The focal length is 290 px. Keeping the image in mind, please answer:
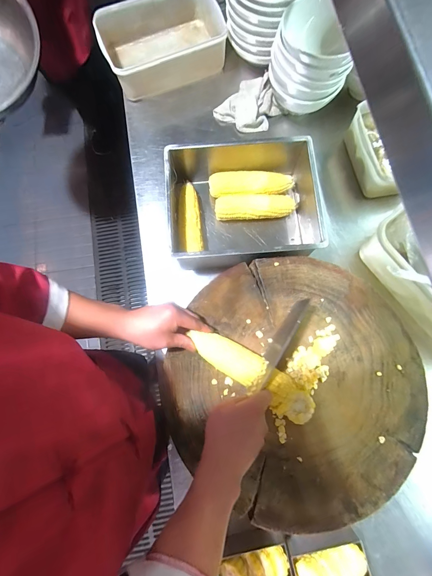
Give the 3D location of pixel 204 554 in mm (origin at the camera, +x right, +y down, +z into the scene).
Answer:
(-13, 293, 317)

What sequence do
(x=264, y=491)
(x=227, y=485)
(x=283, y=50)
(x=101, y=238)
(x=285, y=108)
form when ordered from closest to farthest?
(x=227, y=485) < (x=264, y=491) < (x=283, y=50) < (x=285, y=108) < (x=101, y=238)

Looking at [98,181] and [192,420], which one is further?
[98,181]

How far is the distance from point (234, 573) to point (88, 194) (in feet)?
5.596

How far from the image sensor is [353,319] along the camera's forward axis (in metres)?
0.547

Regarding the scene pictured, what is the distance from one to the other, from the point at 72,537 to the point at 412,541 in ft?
2.085

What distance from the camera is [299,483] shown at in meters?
0.475

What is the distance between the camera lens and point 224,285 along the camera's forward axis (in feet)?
1.812

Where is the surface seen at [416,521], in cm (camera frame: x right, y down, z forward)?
(37.4, 43.7, 53.8)

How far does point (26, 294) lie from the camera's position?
393mm

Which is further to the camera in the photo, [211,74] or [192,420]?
[211,74]

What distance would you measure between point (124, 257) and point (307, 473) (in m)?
1.301

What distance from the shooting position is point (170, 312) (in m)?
0.454

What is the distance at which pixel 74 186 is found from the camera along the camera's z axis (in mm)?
1659

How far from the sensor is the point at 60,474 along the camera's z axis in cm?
24.6

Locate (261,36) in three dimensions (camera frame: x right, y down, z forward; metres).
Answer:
(0.107, -0.591, 0.677)

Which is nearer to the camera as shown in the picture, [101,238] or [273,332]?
[273,332]

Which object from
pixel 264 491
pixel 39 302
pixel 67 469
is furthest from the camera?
pixel 264 491

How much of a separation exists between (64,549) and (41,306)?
0.280m

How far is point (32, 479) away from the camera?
0.726 ft

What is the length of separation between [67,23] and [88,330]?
1002mm

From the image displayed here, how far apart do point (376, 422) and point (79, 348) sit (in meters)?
0.500

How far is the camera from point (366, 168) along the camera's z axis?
0.652 m
